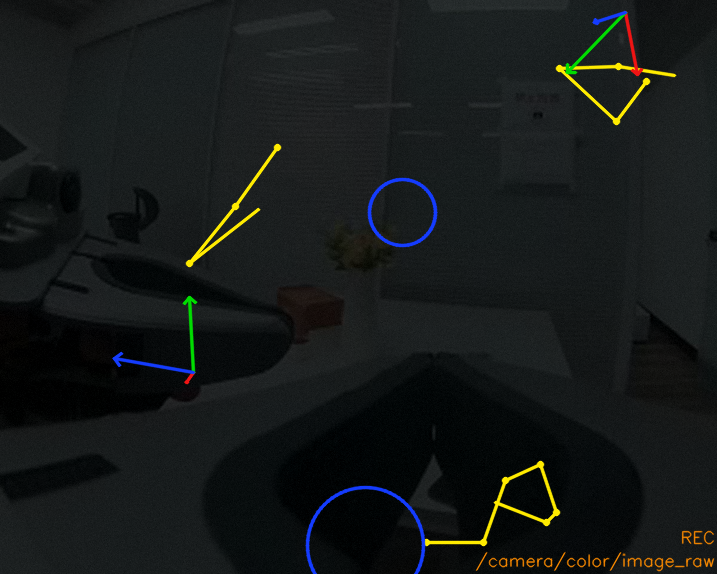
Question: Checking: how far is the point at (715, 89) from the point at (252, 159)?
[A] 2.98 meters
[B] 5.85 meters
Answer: A

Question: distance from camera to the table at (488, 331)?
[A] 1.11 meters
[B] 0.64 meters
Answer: A

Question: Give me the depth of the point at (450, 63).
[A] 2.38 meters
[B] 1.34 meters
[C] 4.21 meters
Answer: B

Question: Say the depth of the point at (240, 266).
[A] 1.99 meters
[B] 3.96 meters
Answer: A

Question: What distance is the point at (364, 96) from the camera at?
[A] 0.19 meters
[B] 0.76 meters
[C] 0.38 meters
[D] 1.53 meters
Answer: D

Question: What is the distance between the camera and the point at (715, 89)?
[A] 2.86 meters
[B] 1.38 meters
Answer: B

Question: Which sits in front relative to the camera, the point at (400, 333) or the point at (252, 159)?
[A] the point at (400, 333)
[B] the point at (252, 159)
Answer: A

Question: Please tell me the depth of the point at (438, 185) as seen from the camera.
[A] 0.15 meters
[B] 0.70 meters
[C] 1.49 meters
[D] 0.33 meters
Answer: C

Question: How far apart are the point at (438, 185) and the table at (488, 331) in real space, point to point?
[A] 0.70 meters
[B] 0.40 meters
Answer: A

